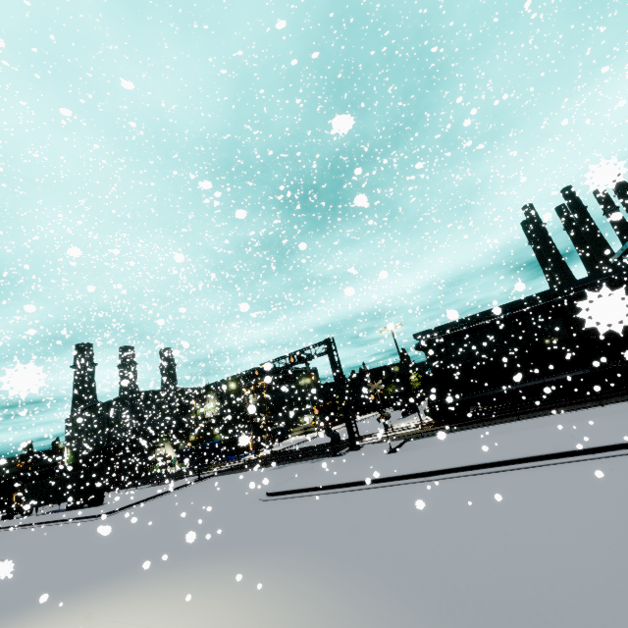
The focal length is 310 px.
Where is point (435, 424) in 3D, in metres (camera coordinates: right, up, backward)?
(10.40, -9.48, -26.95)

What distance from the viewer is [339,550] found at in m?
8.21

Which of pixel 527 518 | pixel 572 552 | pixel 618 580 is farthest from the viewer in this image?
pixel 527 518

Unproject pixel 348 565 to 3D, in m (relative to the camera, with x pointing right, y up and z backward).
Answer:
(0.81, -5.87, -7.32)

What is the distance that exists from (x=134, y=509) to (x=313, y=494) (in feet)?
56.9

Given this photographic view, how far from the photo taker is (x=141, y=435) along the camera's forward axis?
55.1 m

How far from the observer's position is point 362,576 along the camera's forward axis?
6719mm

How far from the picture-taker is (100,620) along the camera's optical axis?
25.3 ft

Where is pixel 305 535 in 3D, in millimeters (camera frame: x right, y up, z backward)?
(-263, -6964, -9883)

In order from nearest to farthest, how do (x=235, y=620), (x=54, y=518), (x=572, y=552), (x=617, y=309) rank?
1. (x=617, y=309)
2. (x=572, y=552)
3. (x=235, y=620)
4. (x=54, y=518)

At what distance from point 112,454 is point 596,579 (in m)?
62.6

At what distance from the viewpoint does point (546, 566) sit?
5559 millimetres

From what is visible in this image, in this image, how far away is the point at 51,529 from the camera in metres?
24.2

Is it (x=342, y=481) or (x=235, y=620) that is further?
(x=342, y=481)

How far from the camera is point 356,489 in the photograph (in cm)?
1352

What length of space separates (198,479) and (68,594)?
22105 millimetres

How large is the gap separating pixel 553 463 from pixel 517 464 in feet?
3.67

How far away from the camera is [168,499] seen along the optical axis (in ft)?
79.6

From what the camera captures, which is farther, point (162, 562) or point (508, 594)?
point (162, 562)

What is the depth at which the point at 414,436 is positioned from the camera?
2297cm

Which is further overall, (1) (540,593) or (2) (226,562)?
(2) (226,562)

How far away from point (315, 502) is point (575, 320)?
31.5 m

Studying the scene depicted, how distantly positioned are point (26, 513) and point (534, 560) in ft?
198
